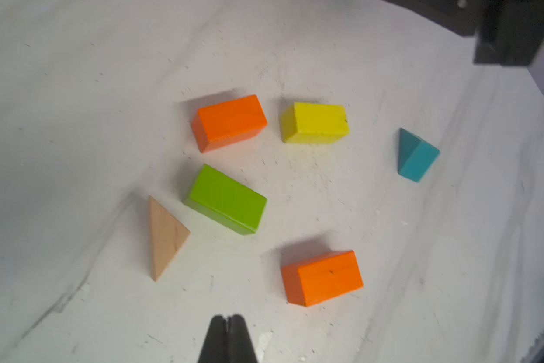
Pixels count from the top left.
(1) How long would the green block @ (220, 197) be if I held it up to a ruler? In millimeters, please. Digits only.
Solution: 60
(2) Set the gripper width for the green block @ (220, 197): how wide is it? In millimeters, please. Digits only.
Solution: 34
(3) Kindly provide the distance between the yellow block @ (311, 123) and the green block @ (220, 197). In millimeters, please. Digits only.
Solution: 117
(4) Which has the lower depth value, the green block @ (220, 197) or the yellow block @ (311, 123)?
Solution: green block
(5) Along the viewing direction, how far away is the tan triangle @ (168, 232)? In millimeters, please. Digits only.
Solution: 215
